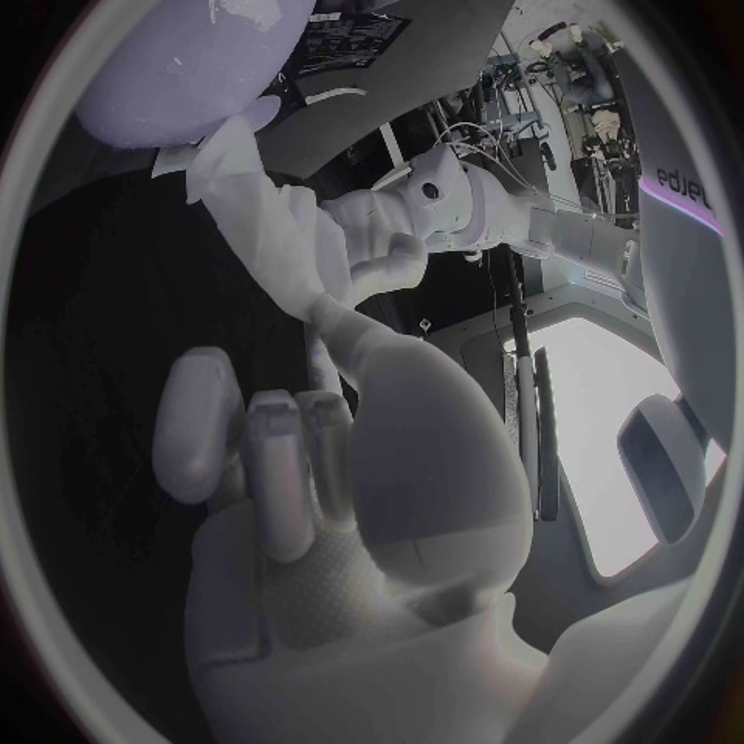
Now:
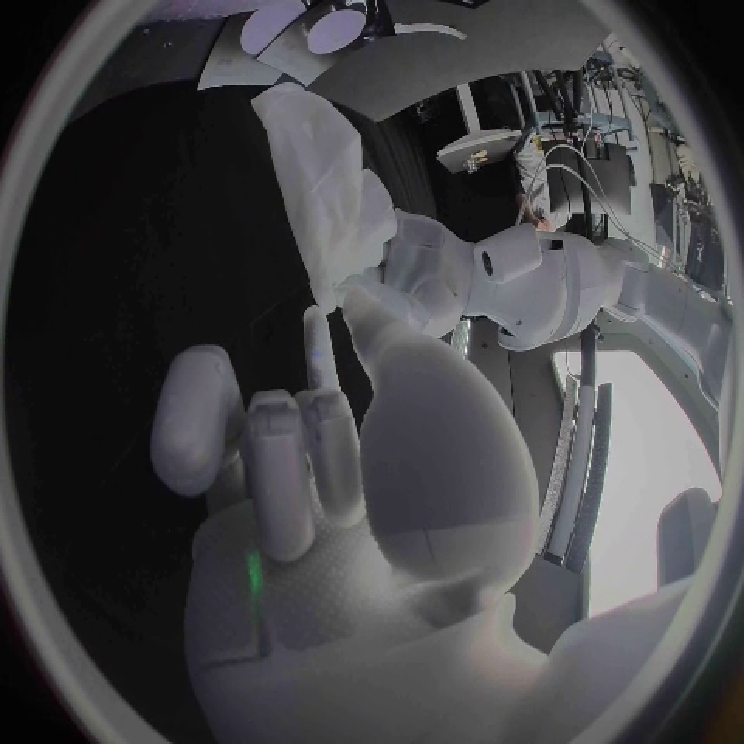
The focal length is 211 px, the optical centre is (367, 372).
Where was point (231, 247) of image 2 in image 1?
[187, 311]
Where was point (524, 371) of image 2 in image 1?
[479, 369]
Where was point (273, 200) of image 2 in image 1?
[220, 263]
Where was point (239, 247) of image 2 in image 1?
[194, 310]
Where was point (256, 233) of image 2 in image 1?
[208, 295]
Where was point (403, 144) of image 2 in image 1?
[336, 188]
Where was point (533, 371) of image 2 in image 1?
[488, 366]
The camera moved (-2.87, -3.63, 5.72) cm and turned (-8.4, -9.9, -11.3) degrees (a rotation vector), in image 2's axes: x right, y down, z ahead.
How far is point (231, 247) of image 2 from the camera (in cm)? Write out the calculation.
In image 1: (187, 311)
Lens distortion: too large to triangulate
Depth ~ 43.8 cm
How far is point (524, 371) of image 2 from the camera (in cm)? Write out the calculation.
In image 1: (479, 369)
Lens distortion: too large to triangulate
Depth ~ 187.3 cm
